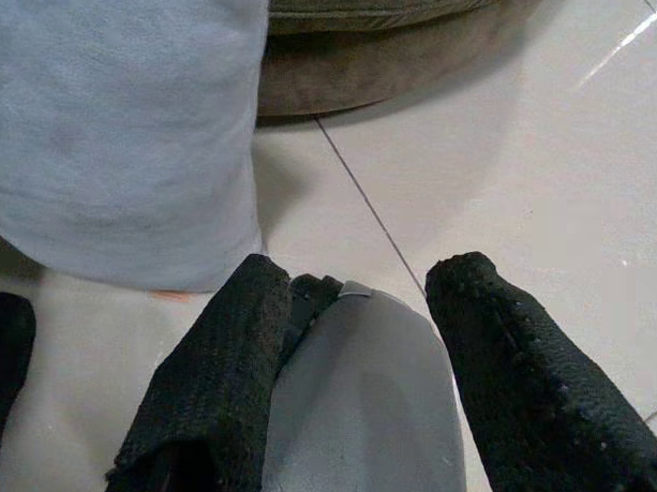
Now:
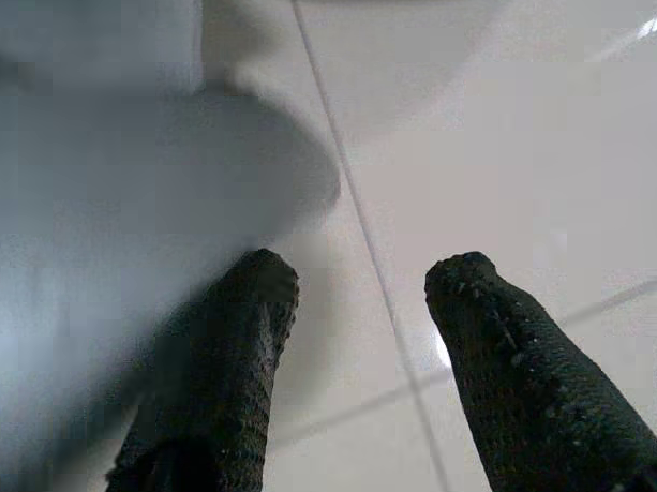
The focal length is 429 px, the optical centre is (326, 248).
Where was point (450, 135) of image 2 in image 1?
[504, 212]
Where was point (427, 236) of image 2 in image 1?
hidden
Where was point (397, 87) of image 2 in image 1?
[439, 180]
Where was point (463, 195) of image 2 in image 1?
[535, 269]
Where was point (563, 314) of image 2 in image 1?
out of view
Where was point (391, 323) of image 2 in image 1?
hidden
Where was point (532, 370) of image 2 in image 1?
on the gripper
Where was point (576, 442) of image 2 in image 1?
on the gripper
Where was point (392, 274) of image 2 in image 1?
hidden
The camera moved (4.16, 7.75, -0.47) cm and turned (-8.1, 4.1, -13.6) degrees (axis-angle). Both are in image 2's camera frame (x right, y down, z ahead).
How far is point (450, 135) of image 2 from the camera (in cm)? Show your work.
Match in image 1: (504, 212)
Lens distortion: small
Corrected for the turn = (504, 212) rotated by (8.1, -4.1, 13.6) degrees = (482, 191)
Shift in y = 191 - 135 = 56 px
Pixels from centre = 191 - 248 = -57 px
Depth = (focal length · move down - pixels from centre · move ahead) / shift = (429 · 7.75 - (-57) · (-0.47)) / 56 = (3324.75 - 26.79) / 56 = 3297.96 / 56 = 58.9 cm
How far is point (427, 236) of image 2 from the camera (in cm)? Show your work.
Match in image 1: hidden, so can't triangulate
Depth by eye ≈ 55.9 cm
